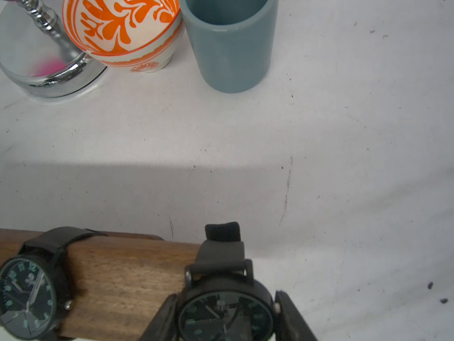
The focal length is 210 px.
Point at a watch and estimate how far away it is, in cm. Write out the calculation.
Pixel: (32, 290)
Edge pixels: (0, 267), (74, 290)
Span in the image = sqrt((74 - 0)**2 + (290 - 267)**2) = 77 px
Actual span ~ 3.9 cm
Depth = focal length * actual span / span in the image = 210 * 3.9 / 77 = 10.6 cm
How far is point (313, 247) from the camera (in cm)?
18.1
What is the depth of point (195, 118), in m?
0.22
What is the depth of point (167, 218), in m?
0.20
